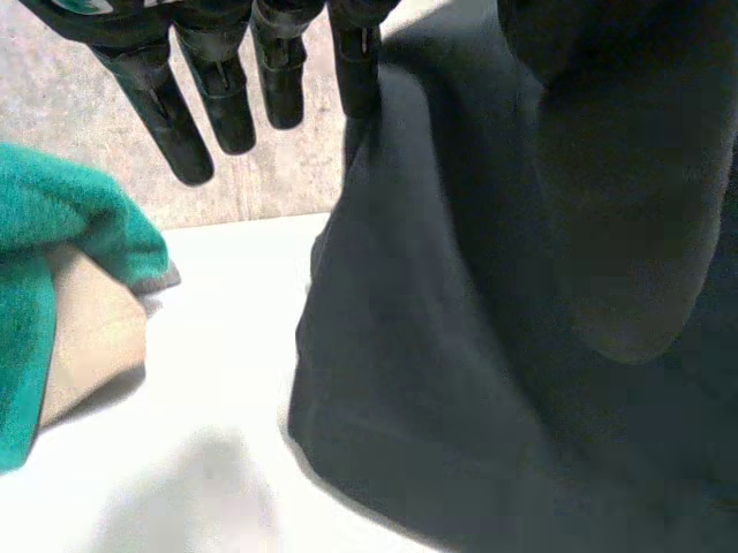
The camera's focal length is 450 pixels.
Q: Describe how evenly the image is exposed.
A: The exposure is uneven, with the white surface very bright and washed out while the dark areas show little detail.
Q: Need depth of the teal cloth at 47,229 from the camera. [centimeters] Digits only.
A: 23.8
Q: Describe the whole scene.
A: Black robotic fingers reach in from the top of the view, above a white surface. A large piece of dark fabric fills much of the right side, and a teal cloth lies over a tan object at the left edge. A mottled grey-beige surface is visible beyond the white one.
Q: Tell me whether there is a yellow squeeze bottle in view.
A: No, there is no yellow squeeze bottle in view.
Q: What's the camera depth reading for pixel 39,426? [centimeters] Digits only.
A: 23.6
